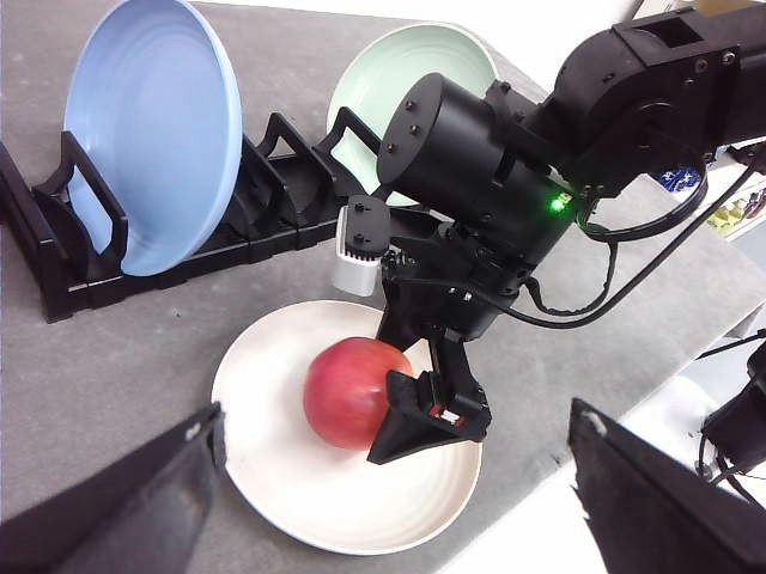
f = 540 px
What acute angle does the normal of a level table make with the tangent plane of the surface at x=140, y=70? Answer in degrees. 15 degrees.
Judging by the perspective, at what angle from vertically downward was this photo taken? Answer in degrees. 47 degrees.
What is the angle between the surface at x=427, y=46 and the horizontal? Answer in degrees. 87 degrees.
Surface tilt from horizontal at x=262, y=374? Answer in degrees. 16 degrees.
